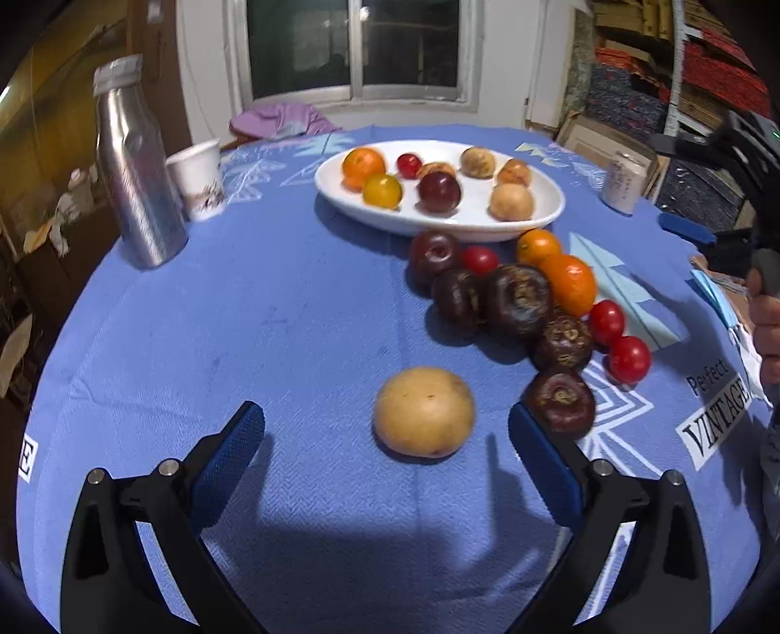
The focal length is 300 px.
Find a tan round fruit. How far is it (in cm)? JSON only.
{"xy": [423, 408], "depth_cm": 11.3}
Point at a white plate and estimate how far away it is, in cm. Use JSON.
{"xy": [472, 223], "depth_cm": 18.9}
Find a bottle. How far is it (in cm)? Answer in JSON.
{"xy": [145, 201], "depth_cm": 19.0}
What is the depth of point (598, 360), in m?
0.158
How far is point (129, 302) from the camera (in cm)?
19.3
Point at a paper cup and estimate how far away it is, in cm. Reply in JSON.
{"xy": [193, 168], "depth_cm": 24.1}
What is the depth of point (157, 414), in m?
0.130
